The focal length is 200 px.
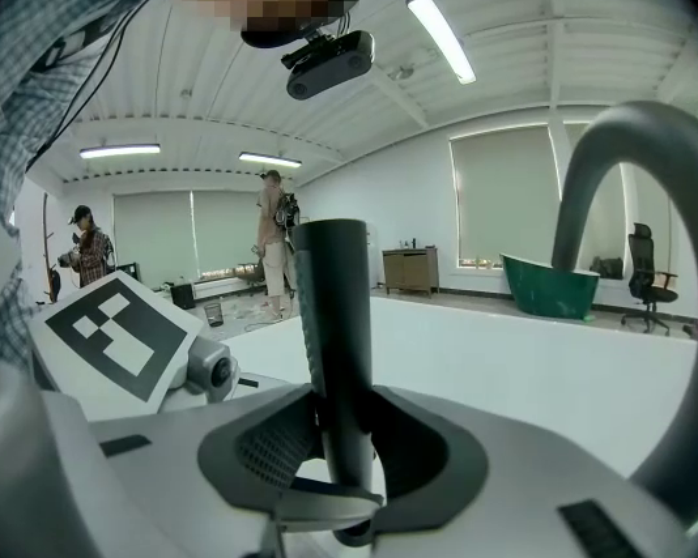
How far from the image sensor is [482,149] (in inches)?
95.13

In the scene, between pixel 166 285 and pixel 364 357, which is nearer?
pixel 364 357

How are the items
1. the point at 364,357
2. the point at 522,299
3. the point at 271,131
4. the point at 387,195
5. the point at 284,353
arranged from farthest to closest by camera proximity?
the point at 387,195
the point at 271,131
the point at 522,299
the point at 284,353
the point at 364,357

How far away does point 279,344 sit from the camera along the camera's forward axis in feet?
1.675

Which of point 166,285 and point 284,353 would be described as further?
point 166,285

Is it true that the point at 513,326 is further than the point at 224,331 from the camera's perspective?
No

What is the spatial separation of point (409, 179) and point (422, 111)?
116.4 cm

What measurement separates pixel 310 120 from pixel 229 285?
3.830 meters

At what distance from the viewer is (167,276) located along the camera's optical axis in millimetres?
3405

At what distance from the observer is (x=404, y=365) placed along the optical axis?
0.388 m

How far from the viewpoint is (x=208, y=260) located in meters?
4.042

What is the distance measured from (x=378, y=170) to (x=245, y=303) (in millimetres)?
3631

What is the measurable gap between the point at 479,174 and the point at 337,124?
7.894 feet

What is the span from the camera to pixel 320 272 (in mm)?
100

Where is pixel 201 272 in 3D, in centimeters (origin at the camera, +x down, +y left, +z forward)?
(-16.9, 346.8, 395.5)

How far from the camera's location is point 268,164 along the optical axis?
386.5 cm

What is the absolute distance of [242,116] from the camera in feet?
7.041

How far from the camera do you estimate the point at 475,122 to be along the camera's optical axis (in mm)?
2322

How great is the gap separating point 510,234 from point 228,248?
5.719m

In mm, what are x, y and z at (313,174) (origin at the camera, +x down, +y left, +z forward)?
(-2634, 889, 4547)

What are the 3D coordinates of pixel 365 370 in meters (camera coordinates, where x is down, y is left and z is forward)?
(0.039, -0.007, 0.078)

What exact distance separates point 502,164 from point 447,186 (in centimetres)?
94.0

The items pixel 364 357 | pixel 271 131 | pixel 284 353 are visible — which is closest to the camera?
pixel 364 357
